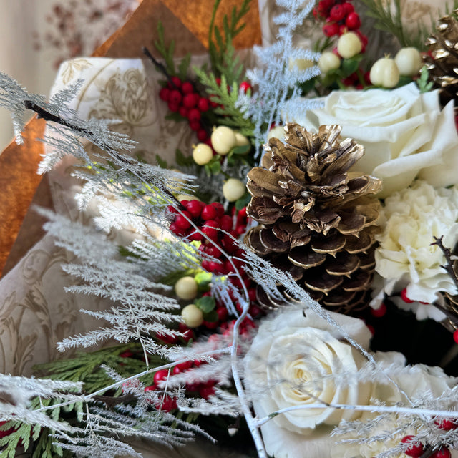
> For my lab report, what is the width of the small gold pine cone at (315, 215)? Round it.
approximately 0.06 m
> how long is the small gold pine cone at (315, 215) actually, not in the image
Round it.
approximately 0.08 m
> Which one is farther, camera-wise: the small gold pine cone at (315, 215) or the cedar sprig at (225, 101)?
the cedar sprig
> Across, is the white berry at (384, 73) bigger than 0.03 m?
no
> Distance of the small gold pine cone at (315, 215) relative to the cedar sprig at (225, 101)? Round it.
approximately 0.09 m
